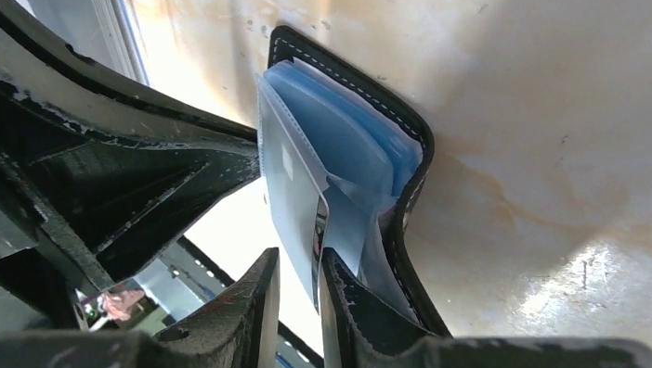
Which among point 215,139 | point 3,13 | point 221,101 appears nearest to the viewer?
point 3,13

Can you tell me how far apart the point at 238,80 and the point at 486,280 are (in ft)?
0.393

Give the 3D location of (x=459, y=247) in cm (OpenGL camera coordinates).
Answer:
(4.5, -2.2, -13.6)

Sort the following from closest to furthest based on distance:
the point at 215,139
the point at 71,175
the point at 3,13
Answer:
the point at 3,13 < the point at 71,175 < the point at 215,139

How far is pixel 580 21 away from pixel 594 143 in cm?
2.6

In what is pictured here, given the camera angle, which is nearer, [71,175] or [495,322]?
[71,175]

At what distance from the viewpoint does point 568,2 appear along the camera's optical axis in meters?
0.076

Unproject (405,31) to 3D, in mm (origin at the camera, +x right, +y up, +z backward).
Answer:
(20, 38, -102)

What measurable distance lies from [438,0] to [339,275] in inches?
2.84

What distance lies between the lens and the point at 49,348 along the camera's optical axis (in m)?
0.031

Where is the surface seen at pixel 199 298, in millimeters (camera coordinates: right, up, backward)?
(-162, -146, -501)

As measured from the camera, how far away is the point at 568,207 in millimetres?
101

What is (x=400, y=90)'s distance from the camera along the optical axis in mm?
113

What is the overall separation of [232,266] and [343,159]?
0.243m

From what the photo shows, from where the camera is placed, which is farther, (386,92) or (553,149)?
(386,92)

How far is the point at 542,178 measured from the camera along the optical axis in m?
0.101

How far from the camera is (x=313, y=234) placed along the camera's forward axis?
0.425 feet

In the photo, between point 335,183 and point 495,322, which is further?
point 495,322

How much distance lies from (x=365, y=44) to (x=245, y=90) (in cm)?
6.7

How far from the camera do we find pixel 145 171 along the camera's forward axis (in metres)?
0.129

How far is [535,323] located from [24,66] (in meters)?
0.159

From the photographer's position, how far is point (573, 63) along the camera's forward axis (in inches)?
3.22

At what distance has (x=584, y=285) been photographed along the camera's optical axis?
11.2 centimetres
